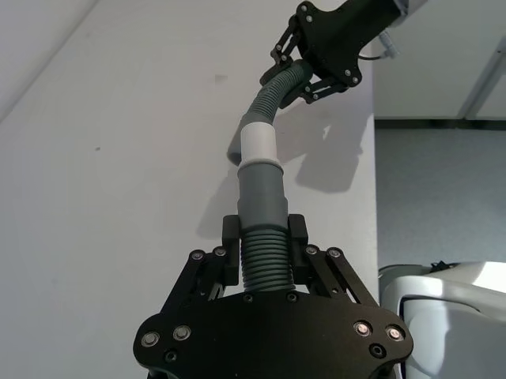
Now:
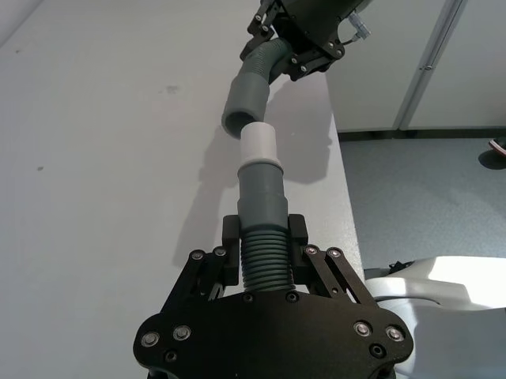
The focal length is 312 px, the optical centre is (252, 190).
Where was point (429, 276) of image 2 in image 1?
[475, 281]
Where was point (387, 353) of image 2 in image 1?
on the gripper
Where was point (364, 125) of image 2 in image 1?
[424, 112]
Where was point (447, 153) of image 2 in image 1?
out of view
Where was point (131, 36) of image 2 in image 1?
[186, 23]
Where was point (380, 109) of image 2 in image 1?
[444, 96]
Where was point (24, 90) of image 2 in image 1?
[90, 77]
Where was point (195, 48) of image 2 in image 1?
[245, 36]
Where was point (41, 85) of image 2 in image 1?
[104, 72]
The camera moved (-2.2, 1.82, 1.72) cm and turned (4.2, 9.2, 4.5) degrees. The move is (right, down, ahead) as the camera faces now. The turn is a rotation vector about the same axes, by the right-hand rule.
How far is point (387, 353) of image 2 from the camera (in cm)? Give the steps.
Match in image 1: it moves with the camera, so can't triangulate
Estimated depth ~ 9.7 cm
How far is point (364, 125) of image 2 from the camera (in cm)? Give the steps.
Match in image 1: (424, 112)
Lens distortion: small
With the camera's turn undone = (424, 112) rotated by (-4.2, -9.2, -4.5) degrees = (356, 130)
Parallax in x = 356 - 364 = -8 px, too small to triangulate
Estimated depth ~ 123.9 cm
